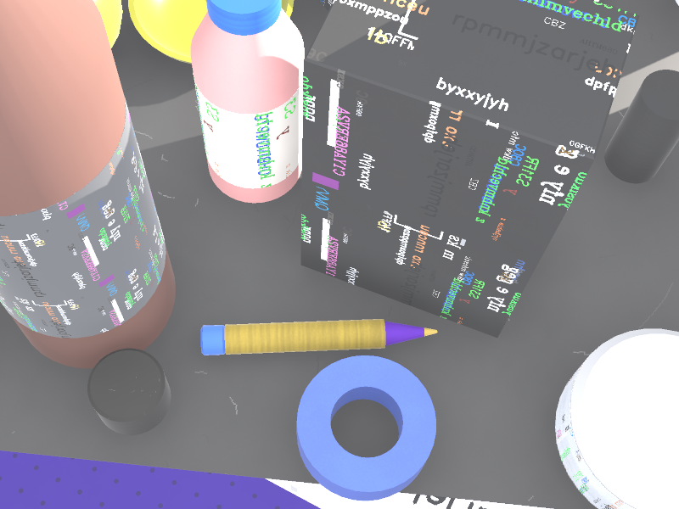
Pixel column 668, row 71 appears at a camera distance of 453 mm.
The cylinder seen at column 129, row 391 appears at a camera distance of 408 mm.
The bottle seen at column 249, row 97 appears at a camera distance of 396 mm.
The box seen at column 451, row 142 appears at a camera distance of 326 mm.
